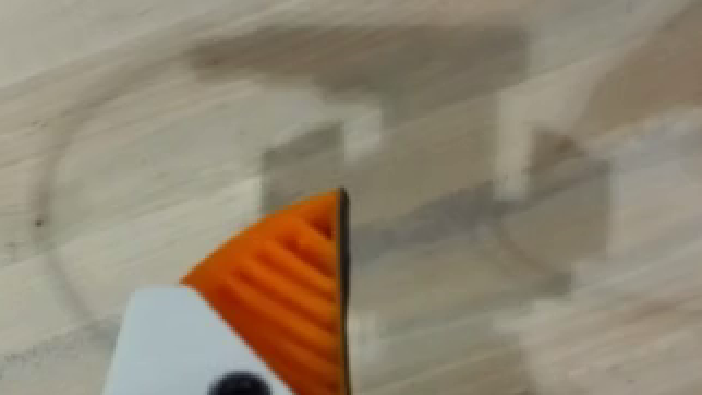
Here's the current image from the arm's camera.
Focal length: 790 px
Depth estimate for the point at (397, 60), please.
38.0 cm
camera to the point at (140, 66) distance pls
38.4 cm
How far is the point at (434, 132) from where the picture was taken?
38.1 cm
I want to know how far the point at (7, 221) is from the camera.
38.7 cm
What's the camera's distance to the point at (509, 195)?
38.2 cm
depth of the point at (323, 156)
38.3 cm
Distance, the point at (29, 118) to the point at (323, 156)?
14.5 cm
